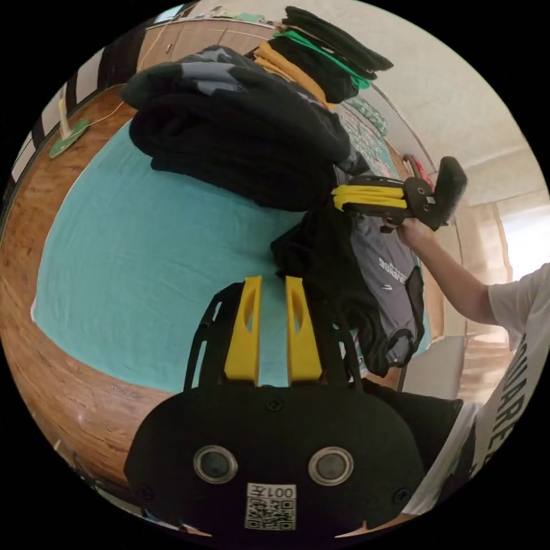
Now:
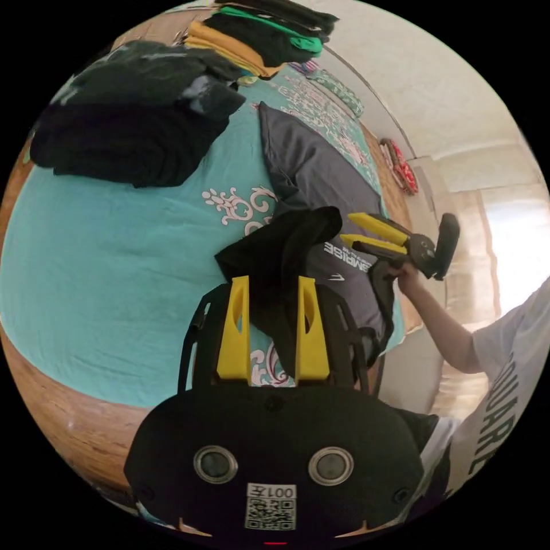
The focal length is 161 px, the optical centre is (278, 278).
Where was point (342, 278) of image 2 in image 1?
[390, 288]
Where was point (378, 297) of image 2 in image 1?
[413, 305]
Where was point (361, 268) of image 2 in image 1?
[400, 280]
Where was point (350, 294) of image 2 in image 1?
[395, 301]
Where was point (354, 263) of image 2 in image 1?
[396, 276]
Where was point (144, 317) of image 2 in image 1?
[273, 314]
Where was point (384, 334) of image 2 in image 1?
[416, 337]
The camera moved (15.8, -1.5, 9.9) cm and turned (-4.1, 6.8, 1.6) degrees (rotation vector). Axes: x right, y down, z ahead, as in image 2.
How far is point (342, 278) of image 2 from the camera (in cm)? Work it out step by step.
In image 1: (390, 288)
Lens distortion: too large to triangulate
Estimated depth ~ 46.9 cm
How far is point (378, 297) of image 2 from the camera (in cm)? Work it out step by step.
In image 1: (413, 305)
Lens distortion: too large to triangulate
Estimated depth ~ 58.8 cm
